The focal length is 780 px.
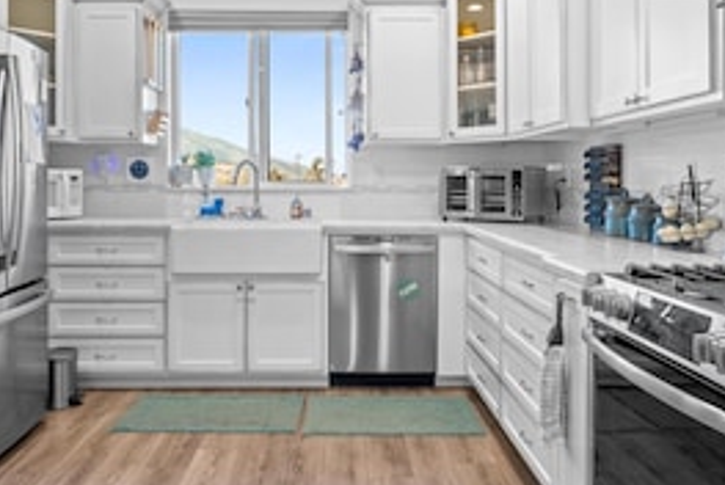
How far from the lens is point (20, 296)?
3.38m

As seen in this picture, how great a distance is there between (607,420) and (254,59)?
12.3 feet

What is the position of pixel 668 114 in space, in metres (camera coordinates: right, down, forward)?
(1.00, -0.43, 2.54)

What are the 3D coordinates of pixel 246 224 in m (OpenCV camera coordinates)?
(-0.66, -0.12, 4.37)

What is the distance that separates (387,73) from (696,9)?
8.58 feet

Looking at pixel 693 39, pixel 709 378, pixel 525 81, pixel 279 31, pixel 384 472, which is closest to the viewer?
pixel 709 378

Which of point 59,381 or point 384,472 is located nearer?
point 384,472

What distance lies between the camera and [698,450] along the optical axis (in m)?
1.55

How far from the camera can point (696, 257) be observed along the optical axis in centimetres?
265

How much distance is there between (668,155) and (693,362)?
1.95 metres

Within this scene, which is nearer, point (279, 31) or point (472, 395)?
point (472, 395)

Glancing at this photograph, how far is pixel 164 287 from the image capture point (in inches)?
170

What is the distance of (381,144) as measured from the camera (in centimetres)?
504

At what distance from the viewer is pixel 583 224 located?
14.0 feet

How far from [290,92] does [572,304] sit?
10.5 ft

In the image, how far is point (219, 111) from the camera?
5.12 metres

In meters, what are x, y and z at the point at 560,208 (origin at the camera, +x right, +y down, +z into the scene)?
(1.17, -0.22, 4.62)

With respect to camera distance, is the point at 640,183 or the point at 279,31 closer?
the point at 640,183

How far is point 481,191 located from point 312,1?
170cm

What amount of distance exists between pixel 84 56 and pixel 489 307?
2.80 metres

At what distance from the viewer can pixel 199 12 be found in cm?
496

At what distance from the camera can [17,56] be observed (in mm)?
3220

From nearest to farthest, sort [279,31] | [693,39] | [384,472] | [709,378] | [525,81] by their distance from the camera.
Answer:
[709,378], [693,39], [384,472], [525,81], [279,31]
